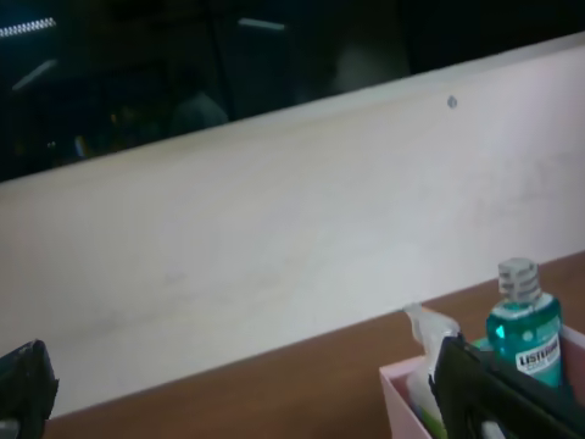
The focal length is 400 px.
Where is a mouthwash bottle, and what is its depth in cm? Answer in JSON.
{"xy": [523, 321], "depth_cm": 36.4}
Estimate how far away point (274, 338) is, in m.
0.688
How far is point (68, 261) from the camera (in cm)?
62.5
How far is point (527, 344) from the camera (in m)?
0.366
